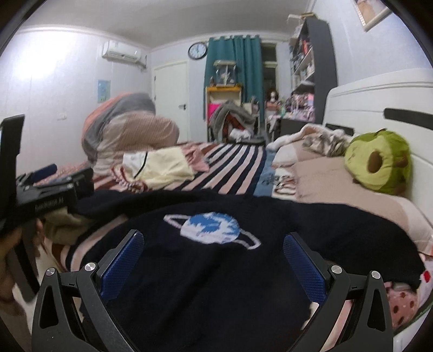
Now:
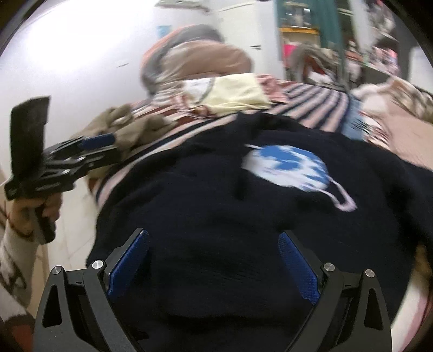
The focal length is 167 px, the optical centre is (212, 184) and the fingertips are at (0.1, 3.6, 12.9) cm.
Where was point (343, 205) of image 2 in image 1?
[252, 246]
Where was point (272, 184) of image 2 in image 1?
[201, 243]
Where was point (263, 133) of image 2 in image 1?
[190, 205]
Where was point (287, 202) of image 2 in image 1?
[211, 253]
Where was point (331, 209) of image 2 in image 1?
[242, 252]
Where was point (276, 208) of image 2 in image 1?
[205, 257]
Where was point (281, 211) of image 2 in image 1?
[209, 258]
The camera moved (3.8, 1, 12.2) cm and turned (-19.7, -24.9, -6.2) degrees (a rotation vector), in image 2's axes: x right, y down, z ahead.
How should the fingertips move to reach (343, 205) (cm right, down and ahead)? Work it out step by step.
In image 1: (252, 246)
Lens distortion: too large to triangulate
Estimated depth ≈ 16.9 cm
Right of the camera ≈ 17.3 cm
Down from the camera ≈ 2.7 cm
Offset = (right, down, depth) − fingertips = (17.3, 2.7, 16.9) − (0.1, 3.6, 12.9) = (17.2, -0.9, 4.0) cm
Would the fingertips close on that exact spot? no
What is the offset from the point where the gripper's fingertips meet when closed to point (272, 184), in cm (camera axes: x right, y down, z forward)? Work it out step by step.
In image 1: (201, 243)
Lens distortion: small
Corrected for the turn = (201, 243) rotated by (19.7, 24.9, 6.2) degrees = (272, 187)
Parallax in y = 187 − 184 = 3 px, too small to triangulate
Estimated depth ≈ 20.1 cm
Right of the camera ≈ 7.6 cm
Down from the camera ≈ 0.0 cm
Offset = (right, down, depth) − fingertips = (7.6, 0.0, 20.1) − (0.1, 3.6, 12.9) = (7.5, -3.6, 7.2) cm
Would the fingertips close on that exact spot? no
